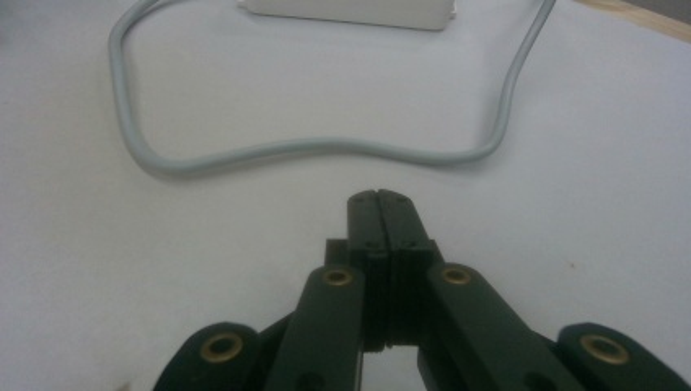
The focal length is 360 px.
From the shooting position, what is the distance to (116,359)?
0.136 metres

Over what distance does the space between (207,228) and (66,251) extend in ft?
0.206

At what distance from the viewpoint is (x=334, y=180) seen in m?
0.193

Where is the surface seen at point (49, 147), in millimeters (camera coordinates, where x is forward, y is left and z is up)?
(195, 163, 26)

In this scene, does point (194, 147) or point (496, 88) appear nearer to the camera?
point (194, 147)

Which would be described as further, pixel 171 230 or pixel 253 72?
pixel 253 72

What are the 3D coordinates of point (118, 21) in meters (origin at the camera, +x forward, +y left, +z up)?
(0.264, 0.171, 0.130)

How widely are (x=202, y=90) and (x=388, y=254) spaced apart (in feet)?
0.653

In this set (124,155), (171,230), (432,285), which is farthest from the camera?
(124,155)

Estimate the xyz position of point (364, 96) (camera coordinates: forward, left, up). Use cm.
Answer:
(23.5, -1.3, 6.5)

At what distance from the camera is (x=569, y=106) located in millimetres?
242

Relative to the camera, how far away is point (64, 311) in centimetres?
14.5

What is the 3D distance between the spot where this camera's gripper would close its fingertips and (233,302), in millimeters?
79

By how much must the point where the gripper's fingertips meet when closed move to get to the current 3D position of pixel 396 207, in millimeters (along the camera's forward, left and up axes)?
(-12, -6, 3)

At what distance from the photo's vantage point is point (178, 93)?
22.7cm

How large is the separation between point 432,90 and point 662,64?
199mm

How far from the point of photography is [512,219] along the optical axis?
18.5cm

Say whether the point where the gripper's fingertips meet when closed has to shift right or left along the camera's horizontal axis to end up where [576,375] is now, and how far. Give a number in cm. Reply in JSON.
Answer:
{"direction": "right", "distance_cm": 2.6}

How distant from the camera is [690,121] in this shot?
0.240 metres

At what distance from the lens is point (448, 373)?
62mm

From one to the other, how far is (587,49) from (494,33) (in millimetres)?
76

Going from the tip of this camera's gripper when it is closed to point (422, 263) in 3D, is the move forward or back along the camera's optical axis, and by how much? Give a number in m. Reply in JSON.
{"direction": "back", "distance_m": 0.033}

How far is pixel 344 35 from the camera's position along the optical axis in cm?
27.7

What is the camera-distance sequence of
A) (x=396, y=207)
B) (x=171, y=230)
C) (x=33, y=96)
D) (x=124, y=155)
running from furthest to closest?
1. (x=33, y=96)
2. (x=124, y=155)
3. (x=171, y=230)
4. (x=396, y=207)

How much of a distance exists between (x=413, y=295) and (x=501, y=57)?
0.254 metres

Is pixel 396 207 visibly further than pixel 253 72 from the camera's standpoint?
No

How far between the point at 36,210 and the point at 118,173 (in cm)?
3.9
